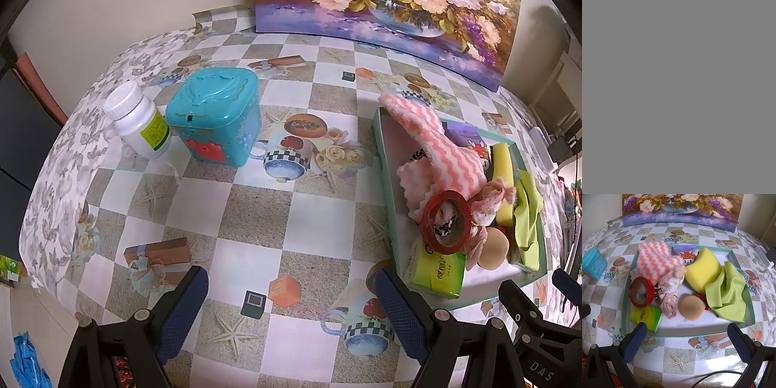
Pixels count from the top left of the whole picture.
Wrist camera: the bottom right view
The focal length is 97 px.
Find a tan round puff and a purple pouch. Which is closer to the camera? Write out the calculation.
Tan round puff: pixel (691, 308), depth ≈ 18.3 cm
Purple pouch: pixel (684, 251), depth ≈ 21.9 cm
Comparison: 18.3 < 21.9
Closer to the camera: tan round puff
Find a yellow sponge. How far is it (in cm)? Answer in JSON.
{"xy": [703, 270], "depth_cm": 18.7}
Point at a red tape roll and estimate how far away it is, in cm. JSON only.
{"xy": [641, 292], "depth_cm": 17.8}
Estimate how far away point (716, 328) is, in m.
0.196
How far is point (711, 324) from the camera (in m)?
0.199
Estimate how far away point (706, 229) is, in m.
0.348
